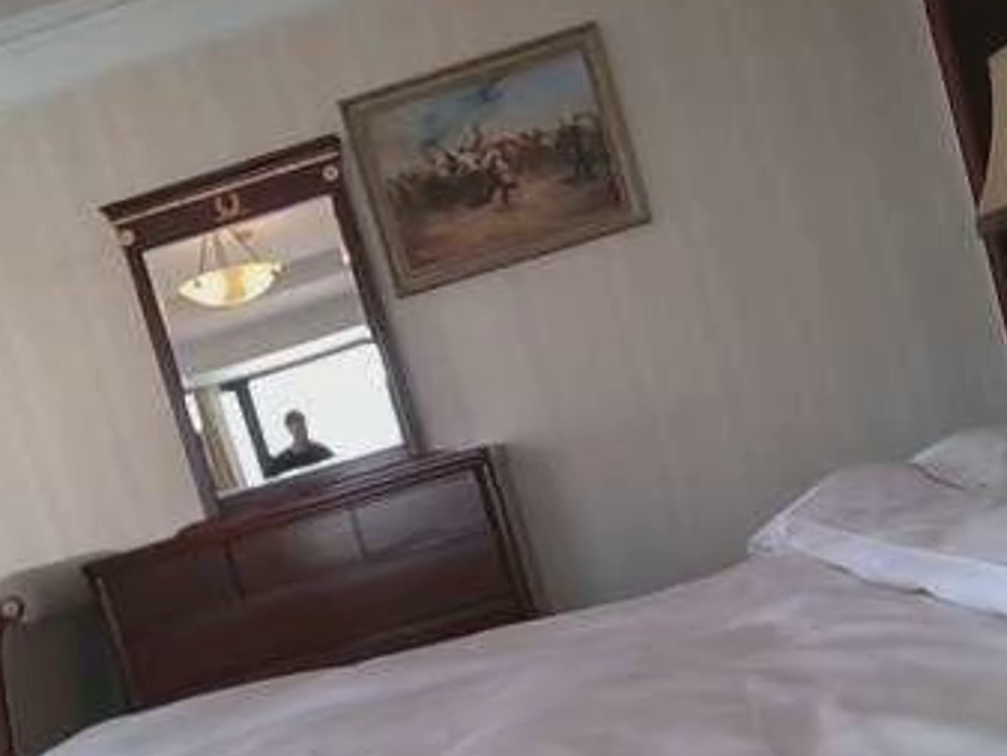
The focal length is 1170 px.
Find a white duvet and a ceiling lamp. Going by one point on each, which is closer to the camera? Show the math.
White duvet: at (703, 745), depth ≈ 79.4 cm
Ceiling lamp: at (231, 279), depth ≈ 348.9 cm
Comparison: 79.4 < 348.9
Closer to the camera: white duvet
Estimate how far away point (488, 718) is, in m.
1.026
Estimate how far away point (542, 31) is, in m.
3.433
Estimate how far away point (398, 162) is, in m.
3.475
